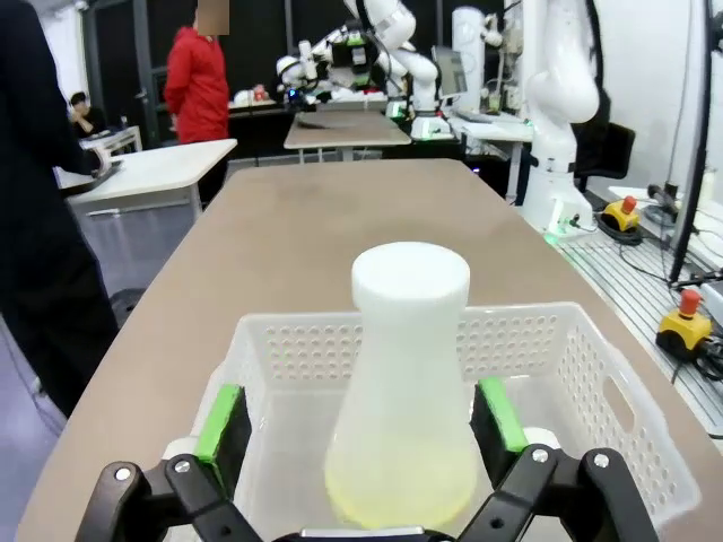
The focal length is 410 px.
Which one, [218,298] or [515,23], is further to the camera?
[515,23]

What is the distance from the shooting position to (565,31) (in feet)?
2.297

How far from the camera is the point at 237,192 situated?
0.845 meters

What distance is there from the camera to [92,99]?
432.7 centimetres

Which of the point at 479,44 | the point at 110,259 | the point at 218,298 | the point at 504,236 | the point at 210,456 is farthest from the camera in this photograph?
the point at 479,44

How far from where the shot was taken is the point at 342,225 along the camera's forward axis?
0.667 metres

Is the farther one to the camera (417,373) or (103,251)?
(103,251)

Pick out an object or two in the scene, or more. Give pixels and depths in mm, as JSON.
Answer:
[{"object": "cloudy plastic flask", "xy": [406, 395], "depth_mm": 166}]

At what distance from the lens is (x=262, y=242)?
0.613 m

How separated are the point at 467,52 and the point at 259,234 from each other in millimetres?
4493

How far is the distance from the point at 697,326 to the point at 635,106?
124.69 inches

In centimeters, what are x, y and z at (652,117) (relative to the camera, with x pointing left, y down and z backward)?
(-234.4, -128.9, -249.4)

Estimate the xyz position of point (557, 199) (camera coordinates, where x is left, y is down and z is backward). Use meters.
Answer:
(-0.475, -0.191, -0.891)

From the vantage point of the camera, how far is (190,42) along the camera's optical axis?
1887 millimetres

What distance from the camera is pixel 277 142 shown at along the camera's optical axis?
486.9 centimetres

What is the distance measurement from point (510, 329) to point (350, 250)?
11.94 inches

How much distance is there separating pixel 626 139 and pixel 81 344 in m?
3.038

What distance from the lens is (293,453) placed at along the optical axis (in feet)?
0.935
